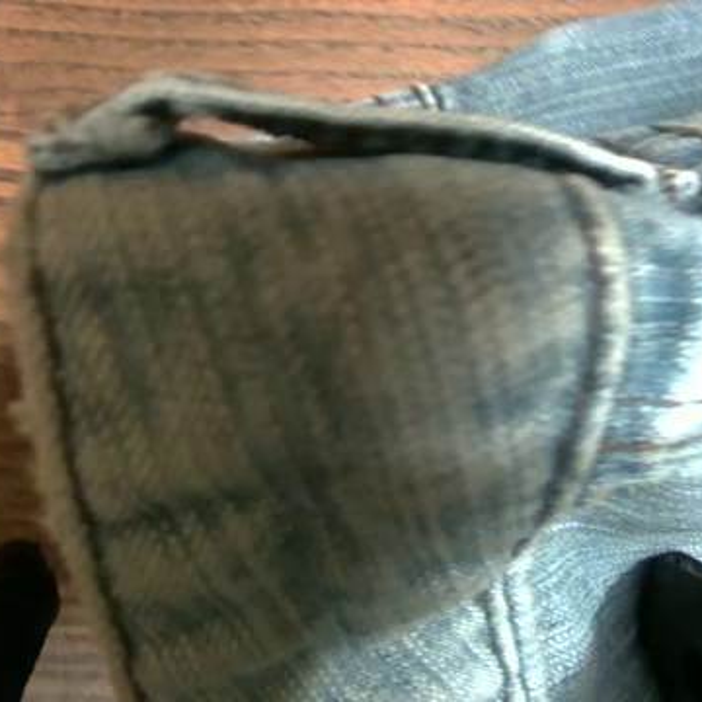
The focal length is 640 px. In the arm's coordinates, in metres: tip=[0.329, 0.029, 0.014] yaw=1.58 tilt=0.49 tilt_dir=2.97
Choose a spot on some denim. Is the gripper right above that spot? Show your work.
Denim: at (439, 465)
Spot straight below the gripper: (331, 535)
Gap right in the image: about 0.012 m
Gap up in the image: about 0.018 m
Image right, in the arm's axes = (cos(yaw), sin(yaw)) = (cos(1.58), sin(1.58)) = (-0.009, 1.000)
Image up, in the arm's axes = (-sin(yaw), cos(yaw)) = (-1.000, -0.009)
Move = gap right * image right + gap up * image up = 0.012 * (-0.009, 1.000) + 0.018 * (-1.000, -0.009) = (-0.018, 0.012) m
Target = tip + move = (0.329, 0.029) + (-0.018, 0.012) = (0.311, 0.041) m
Length of the move = sqrt((-0.018)^2 + 0.012^2) = 0.022 m
Lined up (within 0.02 m)? 0.022 >= 0.02, so no
